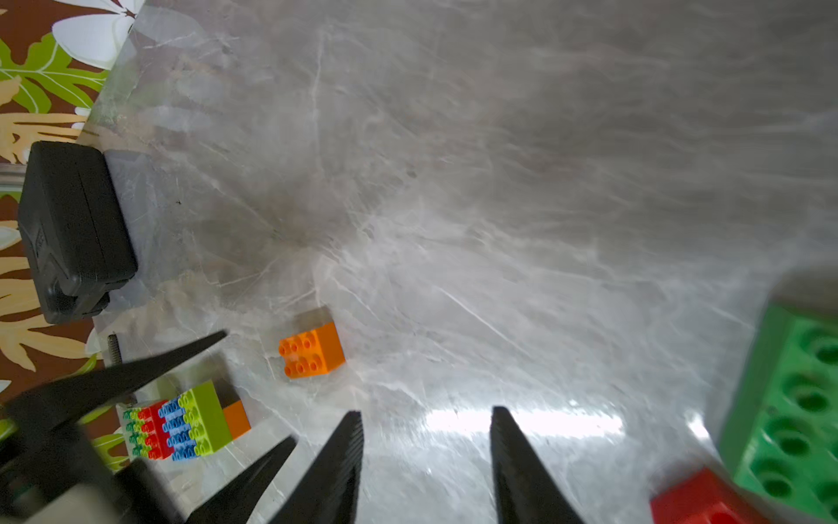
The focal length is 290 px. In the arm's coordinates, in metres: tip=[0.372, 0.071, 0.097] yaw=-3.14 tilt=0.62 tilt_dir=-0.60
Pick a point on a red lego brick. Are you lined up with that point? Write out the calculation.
Red lego brick: at (702, 501)
Where the gripper would land if it went straight down: (496, 337)
Gap right in the picture ≈ 0.091 m
Gap up in the picture ≈ -0.044 m
Picture right, in the arm's axes = (cos(yaw), sin(yaw)) = (cos(-3.14), sin(-3.14)) = (-1.000, -0.002)
Picture up, in the arm's axes = (-sin(yaw), cos(yaw)) = (0.002, -1.000)
Move = gap right × picture right + gap up × picture up = 0.091 × (-1.000, -0.002) + (-0.044) × (0.002, -1.000) = (-0.091, 0.044) m
New position = tip + move = (0.372, 0.071) + (-0.091, 0.044) = (0.281, 0.115) m
Distance to move = √((-0.091)² + 0.044²) = 0.101 m
Lined up (within 0.02 m)? 0.101 ≥ 0.02, so no
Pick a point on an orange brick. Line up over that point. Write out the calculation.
Orange brick: at (312, 352)
Where the gripper would land if it went straight down: (496, 337)
Gap right in the picture ≈ -0.134 m
Gap up in the picture ≈ -0.032 m
Picture right, in the arm's axes = (cos(yaw), sin(yaw)) = (cos(-3.14), sin(-3.14)) = (-1.000, -0.002)
Picture up, in the arm's axes = (-sin(yaw), cos(yaw)) = (0.002, -1.000)
Move = gap right × picture right + gap up × picture up = -0.134 × (-1.000, -0.002) + (-0.032) × (0.002, -1.000) = (0.134, 0.032) m
New position = tip + move = (0.372, 0.071) + (0.134, 0.032) = (0.506, 0.103) m
Distance to move = √(0.134² + 0.032²) = 0.138 m
Already lined up (within 0.02 m)? 0.138 ≥ 0.02, so no
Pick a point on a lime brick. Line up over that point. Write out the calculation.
Lime brick: at (211, 435)
Where the gripper would land if it went straight down: (496, 337)
Gap right in the picture ≈ -0.270 m
Gap up in the picture ≈ -0.140 m
Picture right, in the arm's axes = (cos(yaw), sin(yaw)) = (cos(-3.14), sin(-3.14)) = (-1.000, -0.002)
Picture up, in the arm's axes = (-sin(yaw), cos(yaw)) = (0.002, -1.000)
Move = gap right × picture right + gap up × picture up = -0.270 × (-1.000, -0.002) + (-0.140) × (0.002, -1.000) = (0.270, 0.141) m
New position = tip + move = (0.372, 0.071) + (0.270, 0.141) = (0.642, 0.212) m
Distance to move = √(0.270² + 0.141²) = 0.305 m
Already lined up (within 0.02 m)? 0.305 ≥ 0.02, so no
